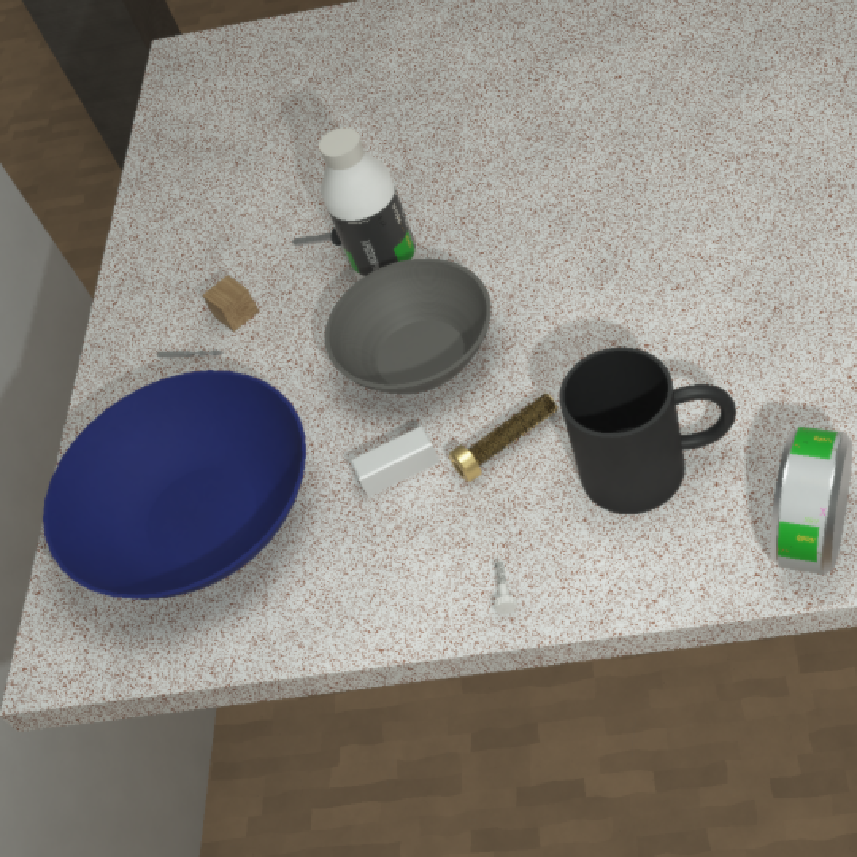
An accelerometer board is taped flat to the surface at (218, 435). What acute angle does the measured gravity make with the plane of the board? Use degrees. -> 51
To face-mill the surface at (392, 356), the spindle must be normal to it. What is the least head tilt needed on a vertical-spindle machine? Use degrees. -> 0
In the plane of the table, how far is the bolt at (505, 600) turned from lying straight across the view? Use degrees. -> 84
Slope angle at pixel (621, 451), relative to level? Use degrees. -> 90
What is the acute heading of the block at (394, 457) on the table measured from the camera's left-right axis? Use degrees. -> 22
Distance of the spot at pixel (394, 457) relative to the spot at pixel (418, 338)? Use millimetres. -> 121
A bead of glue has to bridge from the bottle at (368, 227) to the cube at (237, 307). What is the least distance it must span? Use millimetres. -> 80
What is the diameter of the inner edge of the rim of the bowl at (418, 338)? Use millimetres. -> 115
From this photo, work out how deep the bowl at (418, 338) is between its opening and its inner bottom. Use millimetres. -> 37
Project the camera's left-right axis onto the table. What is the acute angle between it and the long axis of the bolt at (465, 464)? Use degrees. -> 34
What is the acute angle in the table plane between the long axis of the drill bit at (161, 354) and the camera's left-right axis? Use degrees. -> 9
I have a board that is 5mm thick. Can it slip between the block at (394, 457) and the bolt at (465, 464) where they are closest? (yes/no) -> yes
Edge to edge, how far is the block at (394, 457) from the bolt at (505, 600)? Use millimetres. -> 99
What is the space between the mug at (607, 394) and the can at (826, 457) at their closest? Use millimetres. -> 42
